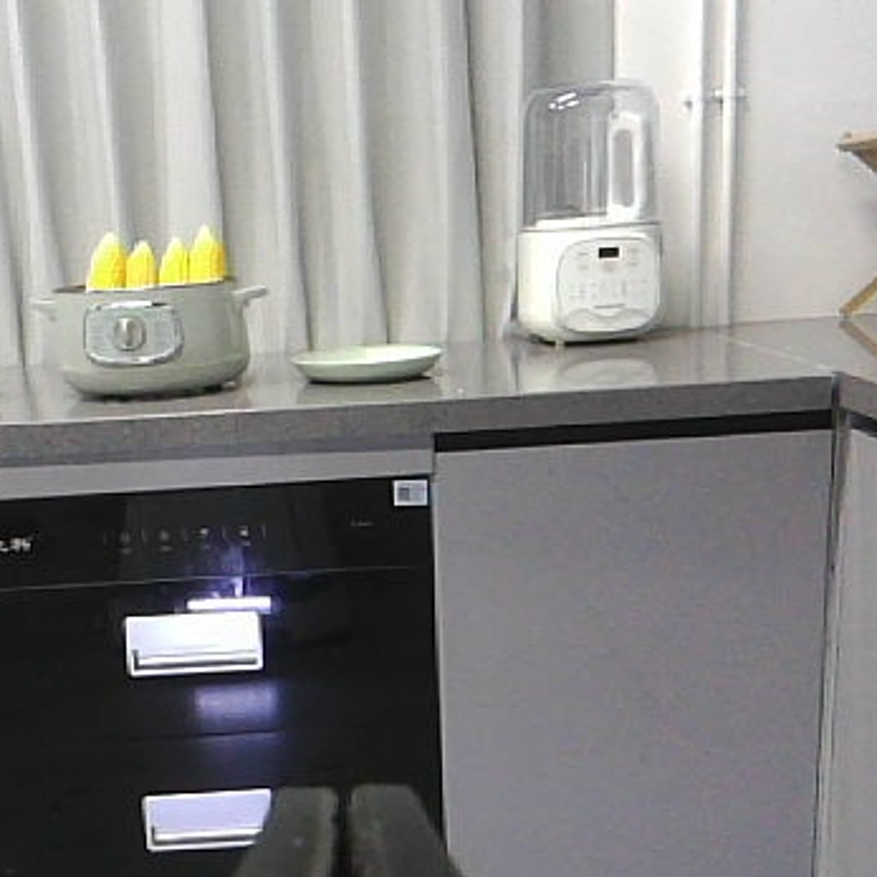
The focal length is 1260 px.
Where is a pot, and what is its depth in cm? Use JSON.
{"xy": [157, 339], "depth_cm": 151.0}
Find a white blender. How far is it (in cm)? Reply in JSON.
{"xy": [590, 238], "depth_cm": 179.2}
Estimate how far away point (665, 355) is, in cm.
167.9
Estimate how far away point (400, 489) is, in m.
1.467
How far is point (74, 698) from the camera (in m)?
1.543
